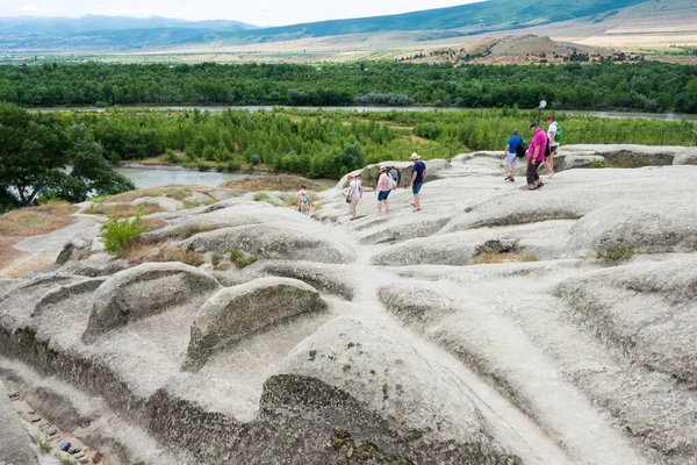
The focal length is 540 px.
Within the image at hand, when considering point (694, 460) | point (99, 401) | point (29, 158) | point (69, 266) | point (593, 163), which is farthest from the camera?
point (29, 158)

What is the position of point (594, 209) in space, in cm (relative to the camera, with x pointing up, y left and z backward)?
(79, -859, -1884)

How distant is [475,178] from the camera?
30688 millimetres

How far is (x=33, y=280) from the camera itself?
19.5 meters

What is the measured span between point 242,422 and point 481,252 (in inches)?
419

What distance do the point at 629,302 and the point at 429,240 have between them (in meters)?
8.80

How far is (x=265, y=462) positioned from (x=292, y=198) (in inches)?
1333

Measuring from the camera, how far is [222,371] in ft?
41.7

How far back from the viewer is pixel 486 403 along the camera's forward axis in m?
10.6

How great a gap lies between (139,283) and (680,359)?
45.9 ft

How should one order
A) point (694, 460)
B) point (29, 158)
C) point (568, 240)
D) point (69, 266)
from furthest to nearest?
point (29, 158)
point (69, 266)
point (568, 240)
point (694, 460)

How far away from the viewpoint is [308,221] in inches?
1039

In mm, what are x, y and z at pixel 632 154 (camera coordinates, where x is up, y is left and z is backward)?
(4741, -17172, -32594)

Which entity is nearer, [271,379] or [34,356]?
[271,379]

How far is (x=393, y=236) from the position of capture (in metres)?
22.9

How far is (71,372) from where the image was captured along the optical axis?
49.2ft

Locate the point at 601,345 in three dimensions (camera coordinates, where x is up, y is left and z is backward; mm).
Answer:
(-2523, -5628, -12008)

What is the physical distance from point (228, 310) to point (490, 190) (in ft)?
53.9

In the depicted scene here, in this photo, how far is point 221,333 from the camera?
13336 millimetres

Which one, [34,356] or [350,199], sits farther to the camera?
[350,199]

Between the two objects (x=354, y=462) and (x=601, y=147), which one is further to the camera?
(x=601, y=147)

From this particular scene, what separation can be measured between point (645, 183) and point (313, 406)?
16.7 metres

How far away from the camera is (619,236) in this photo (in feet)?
49.6
